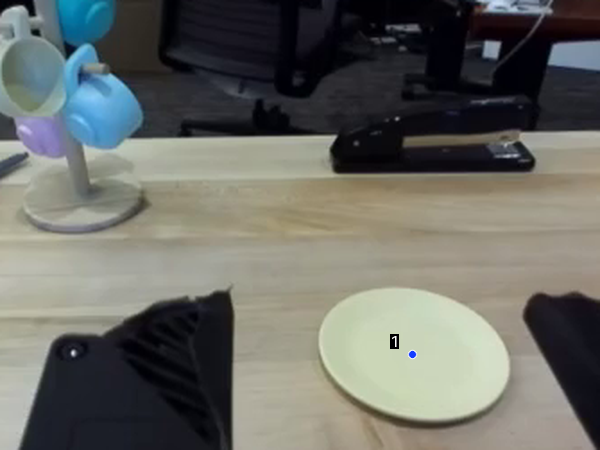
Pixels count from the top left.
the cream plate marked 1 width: 11.5cm
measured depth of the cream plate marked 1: 40.7cm
